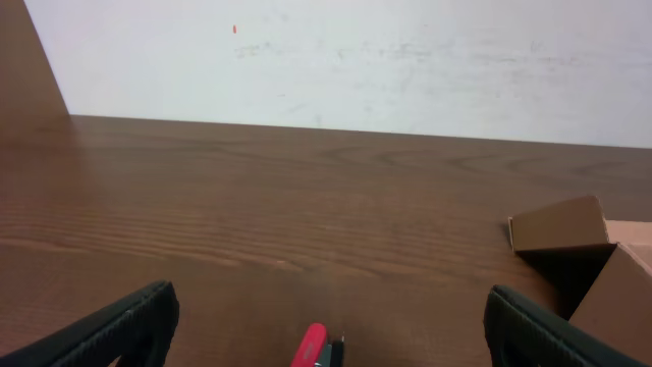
Ignoring sideways offset, the box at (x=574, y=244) is ahead of the fingertips along the tool axis by 6 inches.
Seen from the wrist camera, the box is offset from the fingertips by 8 inches right.
